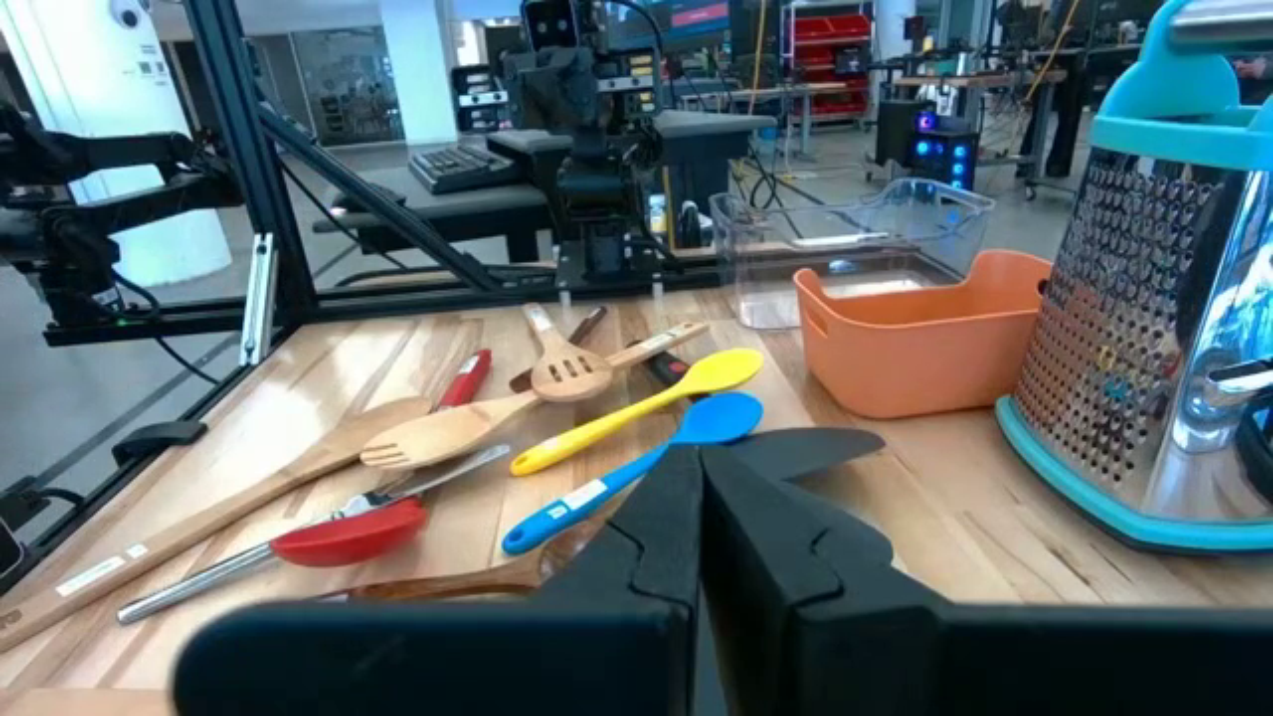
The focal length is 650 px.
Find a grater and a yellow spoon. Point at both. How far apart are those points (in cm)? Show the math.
Grater: pixel (1134, 414), depth ~ 32.0 cm
Yellow spoon: pixel (727, 368), depth ~ 48.4 cm
Difference in the image plane ~ 18.2 cm
Depth difference = 48.4 - 32.0 = 16.4 cm
Straight-line distance = sqrt(difference in the image plane**2 + depth difference**2) = sqrt(18.2**2 + 16.4**2) = 24.5 cm
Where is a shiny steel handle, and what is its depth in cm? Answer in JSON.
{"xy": [245, 557], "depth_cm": 36.3}
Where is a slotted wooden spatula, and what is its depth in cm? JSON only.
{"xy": [571, 374], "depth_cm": 49.1}
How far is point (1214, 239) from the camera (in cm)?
28.0
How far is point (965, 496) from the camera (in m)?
0.385
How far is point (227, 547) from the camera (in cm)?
38.5
